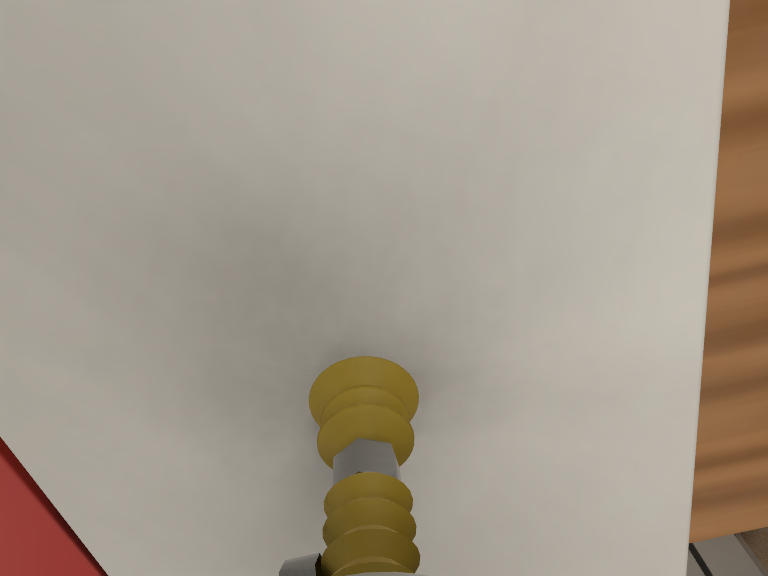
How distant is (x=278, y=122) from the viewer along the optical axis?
92mm

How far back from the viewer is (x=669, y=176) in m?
0.10

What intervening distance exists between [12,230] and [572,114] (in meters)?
0.10

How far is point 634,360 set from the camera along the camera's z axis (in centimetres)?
12.1

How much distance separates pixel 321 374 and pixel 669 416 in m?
0.08

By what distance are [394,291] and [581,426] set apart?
60 mm

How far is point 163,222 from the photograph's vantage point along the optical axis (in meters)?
0.10

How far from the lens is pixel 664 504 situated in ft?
0.48

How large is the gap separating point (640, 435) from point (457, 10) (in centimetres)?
10.6

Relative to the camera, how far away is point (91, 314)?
0.11 m

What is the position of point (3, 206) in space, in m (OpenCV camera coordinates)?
(-0.068, -0.015, 0.096)

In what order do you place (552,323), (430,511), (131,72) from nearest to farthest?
1. (131,72)
2. (552,323)
3. (430,511)

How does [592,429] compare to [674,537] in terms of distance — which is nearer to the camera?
[592,429]

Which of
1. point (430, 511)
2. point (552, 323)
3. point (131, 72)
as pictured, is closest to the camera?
point (131, 72)

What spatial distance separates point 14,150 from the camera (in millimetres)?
92

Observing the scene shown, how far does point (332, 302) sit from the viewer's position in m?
0.11

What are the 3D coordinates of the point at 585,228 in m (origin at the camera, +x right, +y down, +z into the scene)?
(0.039, -0.012, 0.105)

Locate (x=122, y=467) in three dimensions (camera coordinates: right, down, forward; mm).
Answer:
(-62, 42, 127)

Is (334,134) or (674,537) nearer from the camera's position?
(334,134)

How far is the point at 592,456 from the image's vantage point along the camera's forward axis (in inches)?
5.31

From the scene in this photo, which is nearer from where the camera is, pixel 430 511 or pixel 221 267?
pixel 221 267

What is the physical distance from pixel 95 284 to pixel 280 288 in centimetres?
3.5

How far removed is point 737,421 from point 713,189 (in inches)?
14.11
